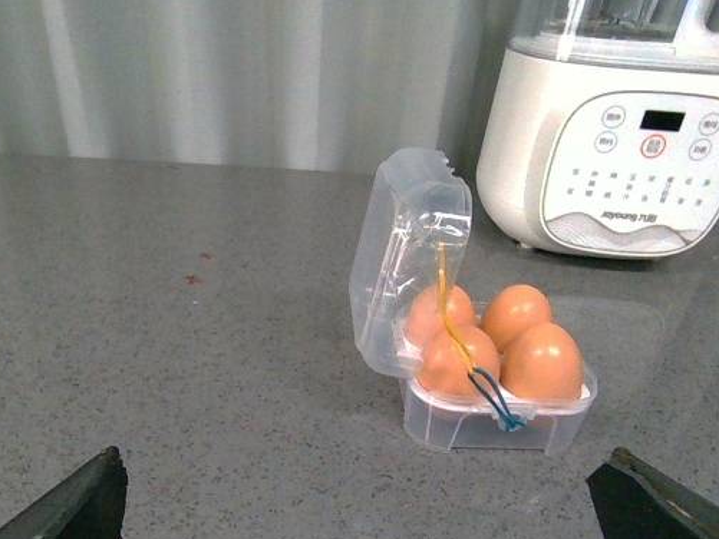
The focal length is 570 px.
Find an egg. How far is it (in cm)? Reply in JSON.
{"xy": [543, 361], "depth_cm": 29.2}
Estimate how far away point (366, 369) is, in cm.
37.0
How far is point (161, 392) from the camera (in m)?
0.34
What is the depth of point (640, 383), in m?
0.37
